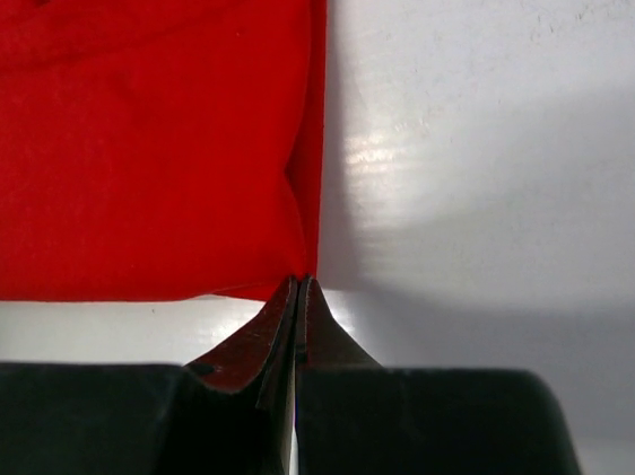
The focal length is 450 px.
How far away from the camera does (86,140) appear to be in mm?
197

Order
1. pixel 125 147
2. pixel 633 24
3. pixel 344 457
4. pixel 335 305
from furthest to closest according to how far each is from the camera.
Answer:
pixel 125 147 > pixel 335 305 > pixel 633 24 > pixel 344 457

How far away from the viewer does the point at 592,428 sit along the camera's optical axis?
0.451ft

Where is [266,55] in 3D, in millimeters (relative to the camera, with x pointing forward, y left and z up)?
(163, 19, 67)

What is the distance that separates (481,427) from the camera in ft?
0.102

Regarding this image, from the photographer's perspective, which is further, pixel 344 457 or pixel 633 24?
pixel 633 24

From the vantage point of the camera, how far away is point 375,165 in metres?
0.159

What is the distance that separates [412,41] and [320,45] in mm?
33

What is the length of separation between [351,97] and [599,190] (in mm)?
86

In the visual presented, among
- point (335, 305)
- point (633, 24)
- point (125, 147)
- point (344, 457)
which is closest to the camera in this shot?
point (344, 457)

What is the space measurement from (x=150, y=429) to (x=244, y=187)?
141mm

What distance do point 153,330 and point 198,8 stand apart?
13.9 centimetres

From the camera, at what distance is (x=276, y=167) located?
0.532 feet

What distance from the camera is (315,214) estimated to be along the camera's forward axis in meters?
0.163

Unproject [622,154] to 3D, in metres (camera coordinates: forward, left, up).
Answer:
(0.130, -0.090, 0.025)

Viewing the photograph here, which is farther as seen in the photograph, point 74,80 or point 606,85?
point 74,80

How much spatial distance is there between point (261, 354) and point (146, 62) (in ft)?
0.492

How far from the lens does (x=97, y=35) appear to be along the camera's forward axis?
0.191 meters

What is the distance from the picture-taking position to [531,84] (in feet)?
0.453

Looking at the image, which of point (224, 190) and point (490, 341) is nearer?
point (490, 341)

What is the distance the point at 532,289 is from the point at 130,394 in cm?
13.7

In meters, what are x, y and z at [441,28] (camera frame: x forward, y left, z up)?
(0.147, -0.041, 0.070)

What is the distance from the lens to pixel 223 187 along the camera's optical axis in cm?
17.1
